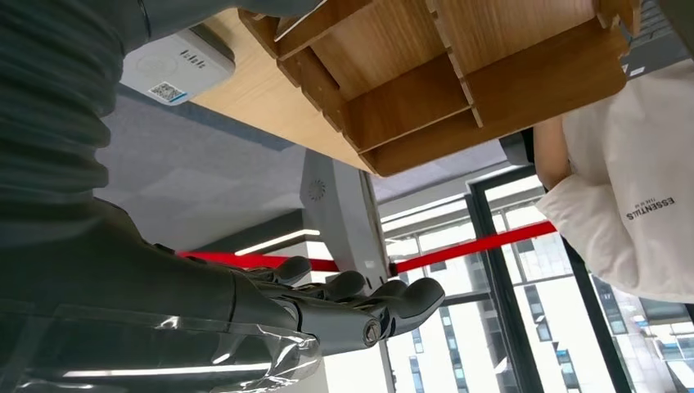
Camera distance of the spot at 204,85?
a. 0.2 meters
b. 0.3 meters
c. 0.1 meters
b. 0.3 meters
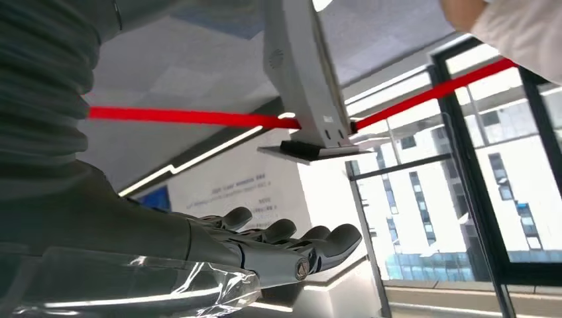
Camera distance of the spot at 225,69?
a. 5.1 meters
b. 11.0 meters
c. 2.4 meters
c. 2.4 meters
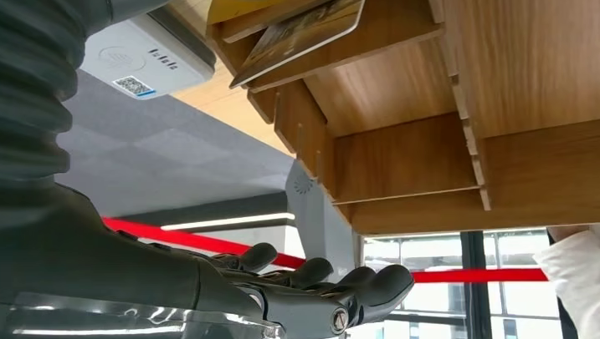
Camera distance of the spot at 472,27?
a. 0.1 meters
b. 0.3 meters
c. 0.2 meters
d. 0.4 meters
c. 0.2 meters
